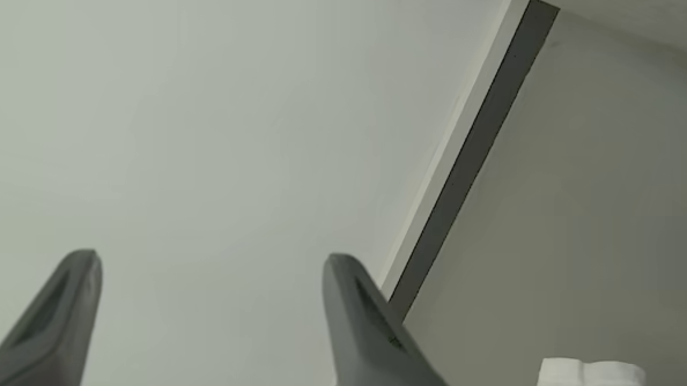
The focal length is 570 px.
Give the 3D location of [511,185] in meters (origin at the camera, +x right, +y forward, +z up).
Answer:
(0.195, 0.735, 0.008)

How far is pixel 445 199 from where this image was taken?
31.05 inches

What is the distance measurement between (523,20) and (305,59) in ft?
0.82

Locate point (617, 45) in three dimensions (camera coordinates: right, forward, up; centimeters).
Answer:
(26.5, 63.4, 14.5)

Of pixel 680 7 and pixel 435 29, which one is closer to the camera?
pixel 680 7

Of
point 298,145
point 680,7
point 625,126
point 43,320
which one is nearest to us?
point 43,320

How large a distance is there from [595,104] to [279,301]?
44.6 centimetres

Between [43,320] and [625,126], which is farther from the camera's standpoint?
[625,126]

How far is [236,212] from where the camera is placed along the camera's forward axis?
714 millimetres

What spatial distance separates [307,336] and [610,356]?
0.41 metres

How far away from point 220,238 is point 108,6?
1.025ft

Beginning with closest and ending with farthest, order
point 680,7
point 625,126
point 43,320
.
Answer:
point 43,320
point 680,7
point 625,126

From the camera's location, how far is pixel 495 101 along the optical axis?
0.74 m

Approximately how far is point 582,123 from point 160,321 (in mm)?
566

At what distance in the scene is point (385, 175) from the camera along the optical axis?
2.473 ft

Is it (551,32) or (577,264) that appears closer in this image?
(577,264)

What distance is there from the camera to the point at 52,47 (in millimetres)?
555

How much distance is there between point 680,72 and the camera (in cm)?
56.9

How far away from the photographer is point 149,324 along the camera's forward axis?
75.3 cm

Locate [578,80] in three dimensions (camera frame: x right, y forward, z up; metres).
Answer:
(0.244, 0.674, 0.119)

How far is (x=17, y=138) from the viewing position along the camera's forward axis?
22.98 inches

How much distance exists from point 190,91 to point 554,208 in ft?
1.37

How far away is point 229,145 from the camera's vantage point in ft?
2.19
